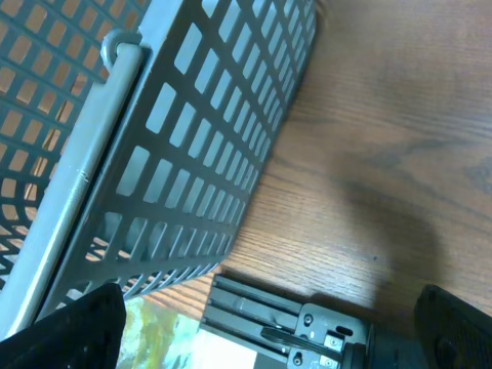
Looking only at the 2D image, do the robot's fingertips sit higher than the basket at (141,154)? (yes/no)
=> no
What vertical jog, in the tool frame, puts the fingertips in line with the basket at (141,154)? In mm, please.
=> up: 19
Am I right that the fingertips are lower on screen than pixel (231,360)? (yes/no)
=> no
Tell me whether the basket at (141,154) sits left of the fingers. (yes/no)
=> yes
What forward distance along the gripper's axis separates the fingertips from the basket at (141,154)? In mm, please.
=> 70
